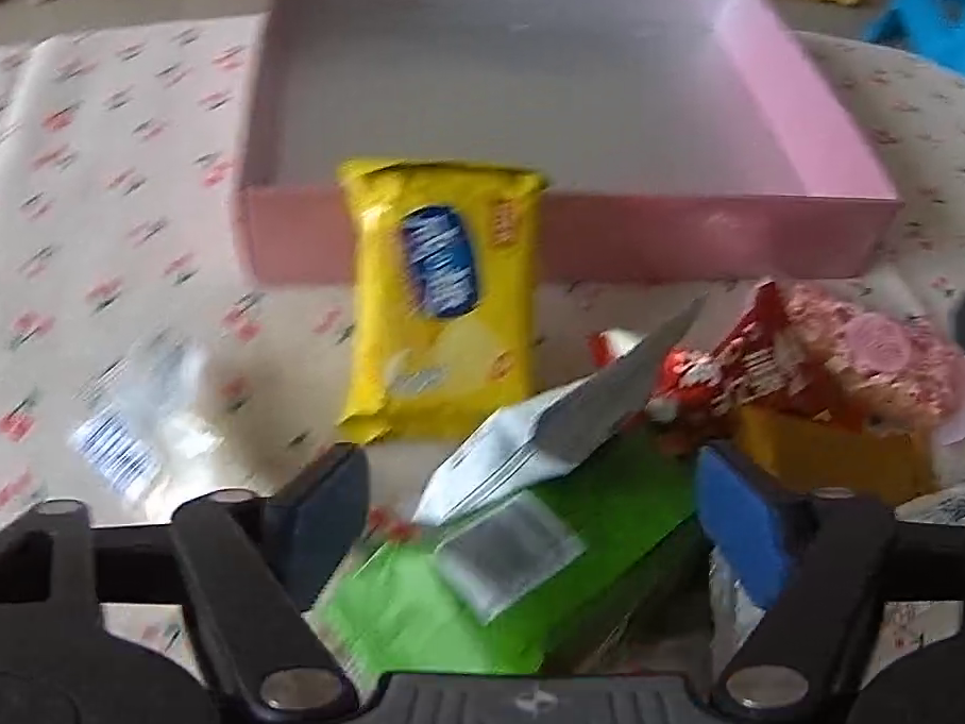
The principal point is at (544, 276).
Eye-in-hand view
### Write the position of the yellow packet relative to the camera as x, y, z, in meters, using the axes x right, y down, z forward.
(-0.025, -0.010, 0.231)

